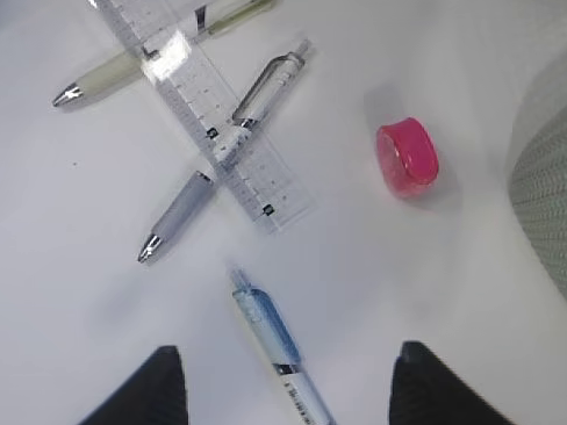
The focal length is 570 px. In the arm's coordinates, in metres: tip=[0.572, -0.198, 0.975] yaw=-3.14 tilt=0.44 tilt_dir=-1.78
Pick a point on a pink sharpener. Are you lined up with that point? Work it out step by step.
Pink sharpener: pixel (407, 152)
Where the gripper would land: (245, 288)
Error right in the image ≈ 0.079 m
Error up in the image ≈ 0.069 m
Image right, in the arm's axes = (cos(yaw), sin(yaw)) = (cos(-3.14), sin(-3.14)) = (-1.000, -0.002)
Image up, in the arm's axes = (-sin(yaw), cos(yaw)) = (0.002, -1.000)
Move = error right × image right + error up × image up = 0.079 × (-1.000, -0.002) + 0.069 × (0.002, -1.000) = (-0.079, -0.069) m
Goal = tip + move = (0.572, -0.198) + (-0.079, -0.069) = (0.493, -0.267) m
Length of the move = √((-0.079)² + (-0.069)²) = 0.105 m
Lined up (within 0.02 m)? 0.105 ≥ 0.02, so no
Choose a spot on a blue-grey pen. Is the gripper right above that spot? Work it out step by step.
Blue-grey pen: pixel (255, 302)
Where the gripper would land: (245, 288)
Error right in the image ≈ 0.004 m
Error up in the image ≈ -0.007 m
Image right, in the arm's axes = (cos(yaw), sin(yaw)) = (cos(-3.14), sin(-3.14)) = (-1.000, -0.002)
Image up, in the arm's axes = (-sin(yaw), cos(yaw)) = (0.002, -1.000)
Move = error right × image right + error up × image up = 0.004 × (-1.000, -0.002) + (-0.007) × (0.002, -1.000) = (-0.004, 0.007) m
Goal = tip + move = (0.572, -0.198) + (-0.004, 0.007) = (0.568, -0.191) m
Length of the move = √((-0.004)² + 0.007²) = 0.008 m
Lined up (within 0.02 m)? 0.008 < 0.02, so yes
